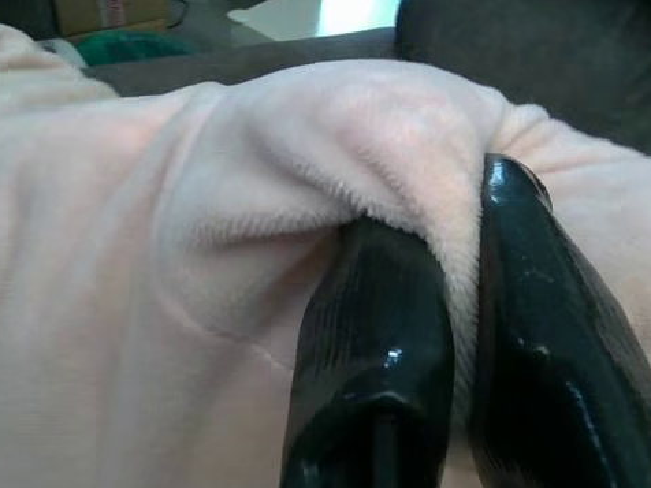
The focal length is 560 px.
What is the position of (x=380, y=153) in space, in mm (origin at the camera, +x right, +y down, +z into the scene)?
(7, -12, 70)

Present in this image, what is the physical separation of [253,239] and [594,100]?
508 mm

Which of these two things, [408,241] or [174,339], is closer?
[408,241]

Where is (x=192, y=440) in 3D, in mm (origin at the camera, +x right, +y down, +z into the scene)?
(-22, 33, 96)

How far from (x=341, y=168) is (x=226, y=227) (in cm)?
2.0

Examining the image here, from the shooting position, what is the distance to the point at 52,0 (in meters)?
0.98

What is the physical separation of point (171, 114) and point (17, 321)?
0.169 ft

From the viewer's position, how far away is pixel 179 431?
0.314ft

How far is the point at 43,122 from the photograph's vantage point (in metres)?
0.13

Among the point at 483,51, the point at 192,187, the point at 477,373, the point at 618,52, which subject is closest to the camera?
the point at 477,373

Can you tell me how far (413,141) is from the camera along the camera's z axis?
71 mm

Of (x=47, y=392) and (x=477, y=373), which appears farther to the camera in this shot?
(x=47, y=392)

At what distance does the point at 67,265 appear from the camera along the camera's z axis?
112 millimetres

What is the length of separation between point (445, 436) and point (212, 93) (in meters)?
0.08

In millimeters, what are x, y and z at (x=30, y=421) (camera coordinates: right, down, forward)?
(-55, 33, 109)

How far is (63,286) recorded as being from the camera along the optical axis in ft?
0.36

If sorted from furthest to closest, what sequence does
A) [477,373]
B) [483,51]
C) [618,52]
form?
[483,51] > [618,52] > [477,373]

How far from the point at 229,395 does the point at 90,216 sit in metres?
0.05

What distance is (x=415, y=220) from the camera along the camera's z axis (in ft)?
0.22

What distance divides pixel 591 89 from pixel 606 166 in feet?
1.50

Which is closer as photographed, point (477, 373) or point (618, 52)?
point (477, 373)

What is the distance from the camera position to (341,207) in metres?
0.07

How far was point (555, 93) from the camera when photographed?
517 mm
